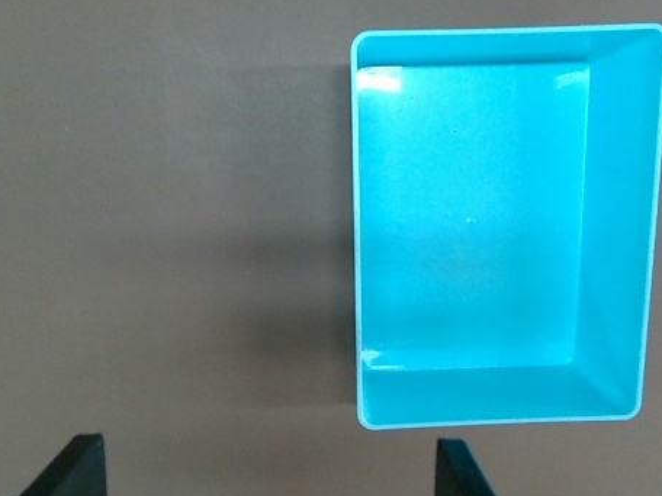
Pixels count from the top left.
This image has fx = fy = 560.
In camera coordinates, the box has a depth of 47.6 cm.
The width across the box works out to 25.2 cm.
